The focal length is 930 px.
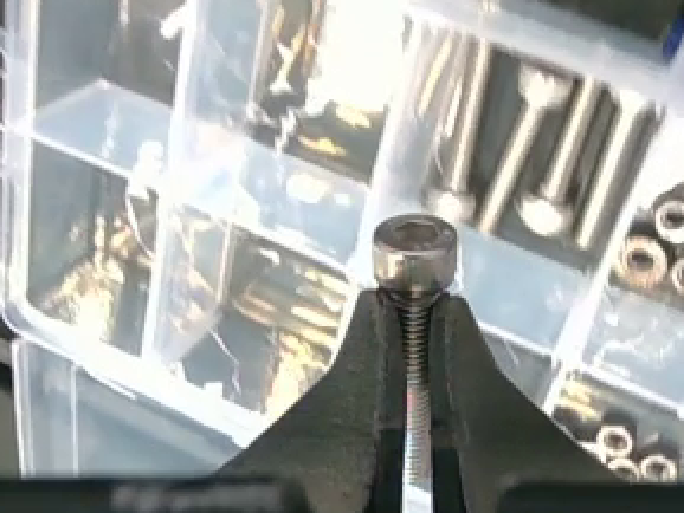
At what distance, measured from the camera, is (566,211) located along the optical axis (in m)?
0.22

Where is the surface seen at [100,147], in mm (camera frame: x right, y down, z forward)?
(-60, -27, 237)

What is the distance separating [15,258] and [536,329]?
147mm

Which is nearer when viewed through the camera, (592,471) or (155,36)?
(592,471)

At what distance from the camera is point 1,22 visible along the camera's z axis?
277 millimetres

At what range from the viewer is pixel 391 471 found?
8.3 centimetres

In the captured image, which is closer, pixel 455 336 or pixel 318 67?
pixel 455 336

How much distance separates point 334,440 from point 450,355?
0.095 ft

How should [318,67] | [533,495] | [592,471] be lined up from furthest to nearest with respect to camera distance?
[318,67], [592,471], [533,495]

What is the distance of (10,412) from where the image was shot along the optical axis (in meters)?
0.36

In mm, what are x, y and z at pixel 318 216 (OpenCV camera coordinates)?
(-5, -10, 233)

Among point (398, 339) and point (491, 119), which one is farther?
point (491, 119)

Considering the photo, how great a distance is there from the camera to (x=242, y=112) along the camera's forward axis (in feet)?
0.81

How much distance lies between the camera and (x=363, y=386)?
0.342 ft

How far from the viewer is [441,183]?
0.752 ft

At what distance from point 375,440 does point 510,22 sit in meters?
0.11

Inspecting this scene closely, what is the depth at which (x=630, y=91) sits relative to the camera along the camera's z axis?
0.17m

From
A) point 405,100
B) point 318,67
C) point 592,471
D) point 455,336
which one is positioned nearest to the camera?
point 592,471

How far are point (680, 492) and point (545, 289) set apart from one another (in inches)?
7.61

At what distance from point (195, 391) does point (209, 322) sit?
0.03 meters

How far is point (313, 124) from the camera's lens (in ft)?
0.81

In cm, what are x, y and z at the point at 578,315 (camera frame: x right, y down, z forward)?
(5.6, 1.4, 21.6)
